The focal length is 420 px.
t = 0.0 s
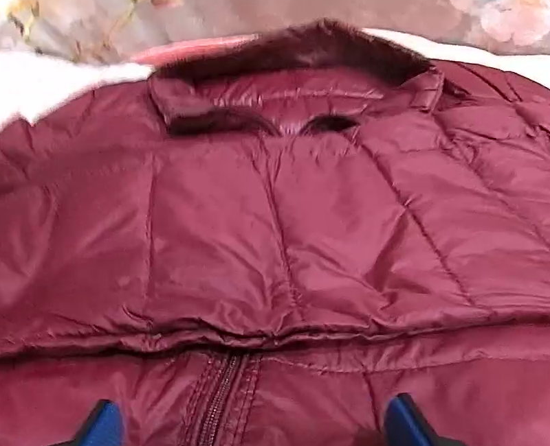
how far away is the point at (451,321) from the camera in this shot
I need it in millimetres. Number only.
144
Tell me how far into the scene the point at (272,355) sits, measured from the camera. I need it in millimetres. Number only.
147
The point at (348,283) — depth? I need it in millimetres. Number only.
169
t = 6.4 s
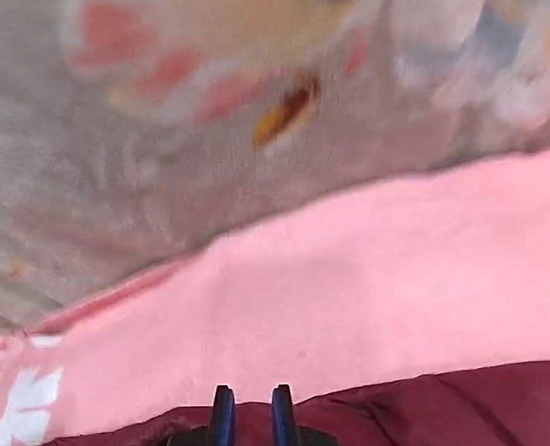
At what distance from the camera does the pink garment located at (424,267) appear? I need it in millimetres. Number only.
214
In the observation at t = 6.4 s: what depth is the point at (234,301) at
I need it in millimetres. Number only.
256
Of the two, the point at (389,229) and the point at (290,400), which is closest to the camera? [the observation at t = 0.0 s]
point at (290,400)
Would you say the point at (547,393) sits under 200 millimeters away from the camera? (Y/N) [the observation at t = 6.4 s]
Y
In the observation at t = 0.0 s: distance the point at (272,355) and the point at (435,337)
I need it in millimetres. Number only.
60
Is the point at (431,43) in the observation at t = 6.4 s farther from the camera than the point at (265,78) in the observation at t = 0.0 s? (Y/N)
N
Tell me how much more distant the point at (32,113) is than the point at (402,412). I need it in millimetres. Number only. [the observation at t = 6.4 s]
48
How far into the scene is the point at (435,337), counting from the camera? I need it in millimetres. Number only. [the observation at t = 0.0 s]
142
